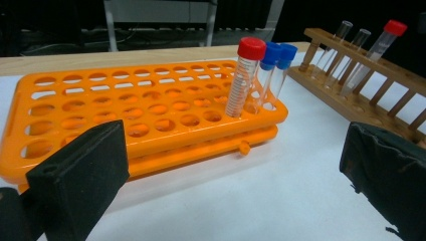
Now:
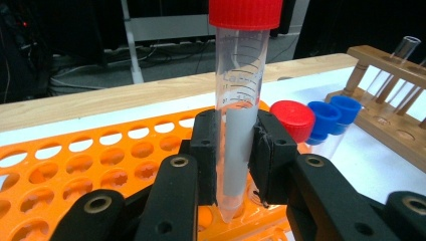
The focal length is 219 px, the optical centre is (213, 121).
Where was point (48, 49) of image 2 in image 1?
[17, 22]
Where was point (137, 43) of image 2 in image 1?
[115, 25]
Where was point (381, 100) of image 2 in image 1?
[328, 73]
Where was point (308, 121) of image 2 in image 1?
[261, 46]
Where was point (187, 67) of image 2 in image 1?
hidden
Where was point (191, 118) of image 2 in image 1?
[181, 69]
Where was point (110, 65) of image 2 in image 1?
[86, 45]
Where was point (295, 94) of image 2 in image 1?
hidden
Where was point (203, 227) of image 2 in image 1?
[193, 126]
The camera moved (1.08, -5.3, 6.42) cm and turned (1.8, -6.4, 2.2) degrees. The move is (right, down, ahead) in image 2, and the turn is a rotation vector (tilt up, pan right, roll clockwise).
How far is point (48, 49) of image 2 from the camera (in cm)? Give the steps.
In image 1: (17, 22)
Lens distortion: small
Corrected for the turn = (17, 22) rotated by (-1.8, 6.4, -2.2) degrees = (56, 45)
Disparity in x = 56 - 48 = 8 px, too small to triangulate
Depth: about 159.5 cm
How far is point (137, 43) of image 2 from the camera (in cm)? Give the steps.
In image 1: (115, 25)
Lens distortion: small
Corrected for the turn = (115, 25) rotated by (-1.8, 6.4, -2.2) degrees = (141, 40)
Disparity in x = 141 - 137 = 4 px, too small to triangulate
Depth: about 195.1 cm
